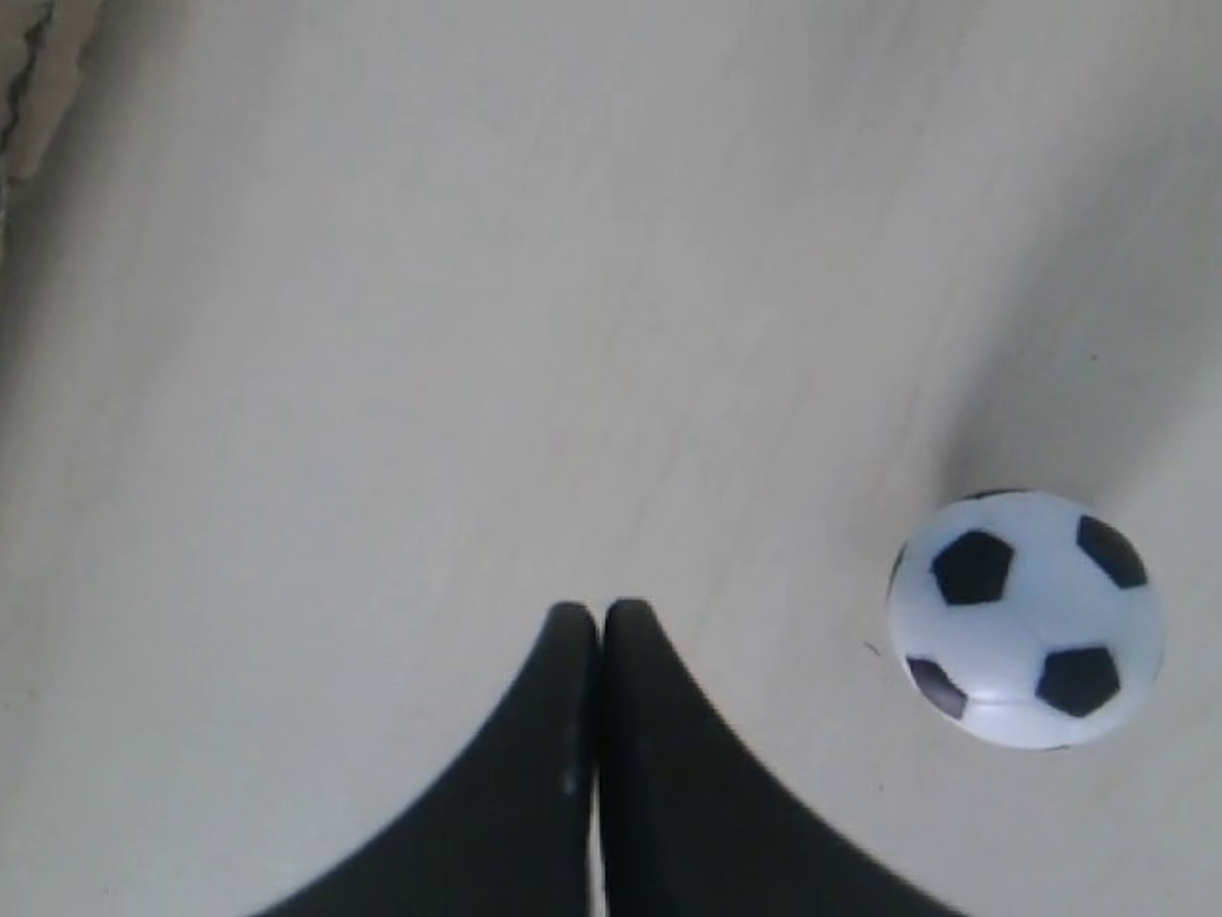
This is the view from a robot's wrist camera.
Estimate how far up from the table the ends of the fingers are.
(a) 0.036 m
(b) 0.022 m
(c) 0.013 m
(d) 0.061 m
a
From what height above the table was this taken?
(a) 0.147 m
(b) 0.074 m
a
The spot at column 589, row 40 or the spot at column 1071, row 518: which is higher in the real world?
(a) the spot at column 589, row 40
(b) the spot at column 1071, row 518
b
